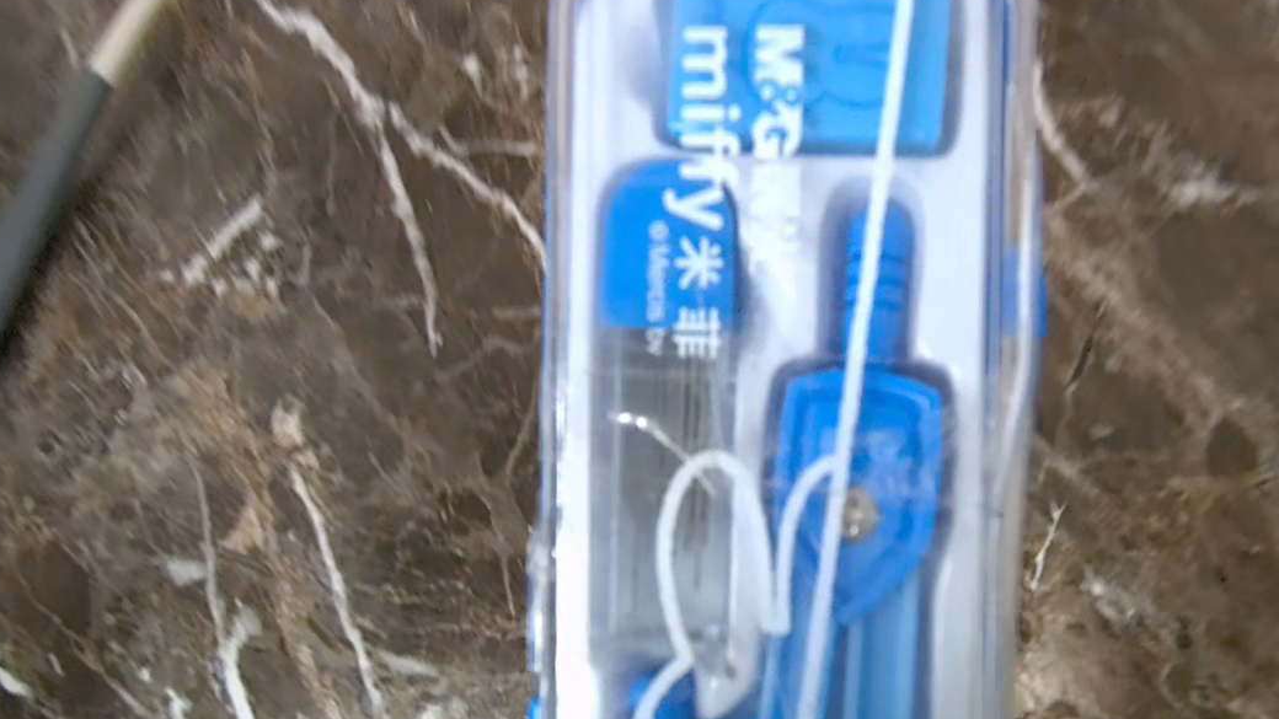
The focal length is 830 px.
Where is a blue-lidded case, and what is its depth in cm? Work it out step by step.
Position in the image: (787, 80)
Edges: (541, 507), (1020, 524)
Apparent size = sqrt((1020 - 541)^2 + (524 - 507)^2) = 479 px
Physical size ≈ 4.7 cm
Distance from the camera = focal length * physical size / apparent size = 830 * 4.7 / 479 = 8.1 cm
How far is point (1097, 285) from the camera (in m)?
0.260
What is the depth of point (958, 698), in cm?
7.9
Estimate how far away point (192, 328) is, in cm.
29.3
